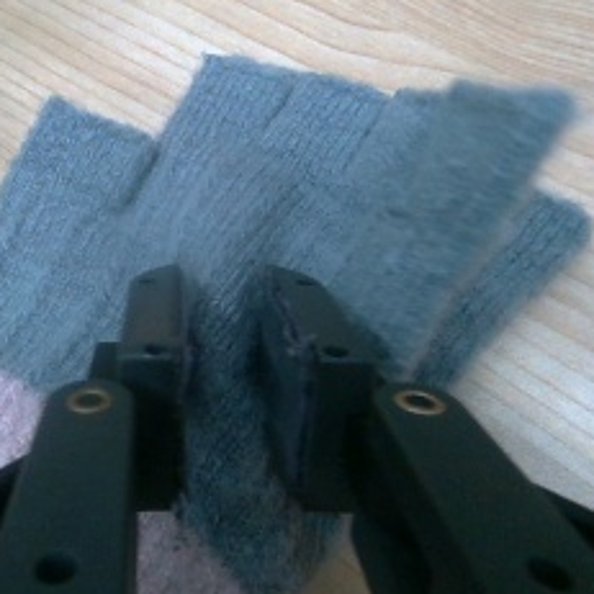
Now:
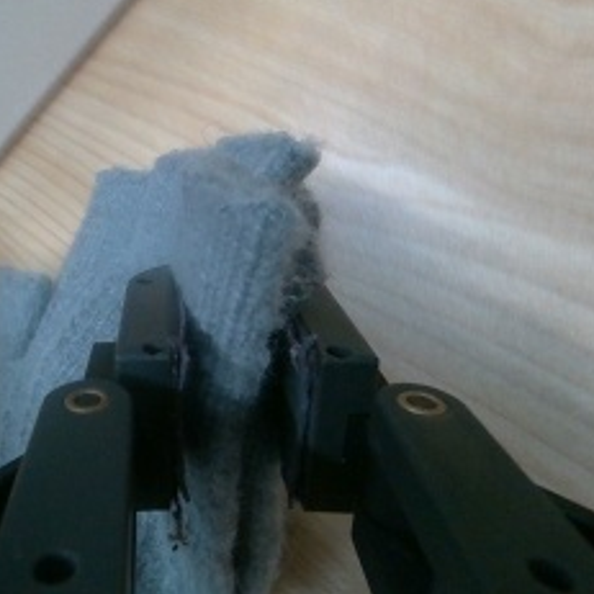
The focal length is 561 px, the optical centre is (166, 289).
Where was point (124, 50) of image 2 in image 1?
out of view
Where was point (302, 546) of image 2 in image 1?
hidden
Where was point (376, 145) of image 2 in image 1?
[378, 13]
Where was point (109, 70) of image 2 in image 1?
out of view
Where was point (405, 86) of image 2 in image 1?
out of view
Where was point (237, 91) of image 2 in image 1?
out of view
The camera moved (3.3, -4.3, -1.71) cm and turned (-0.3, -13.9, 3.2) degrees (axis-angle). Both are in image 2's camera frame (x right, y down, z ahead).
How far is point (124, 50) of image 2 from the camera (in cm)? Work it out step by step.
In image 1: out of view, so can't triangulate
Depth ≈ 21.4 cm
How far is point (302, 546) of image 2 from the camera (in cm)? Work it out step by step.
In image 1: hidden, so can't triangulate
Depth ≈ 12.6 cm
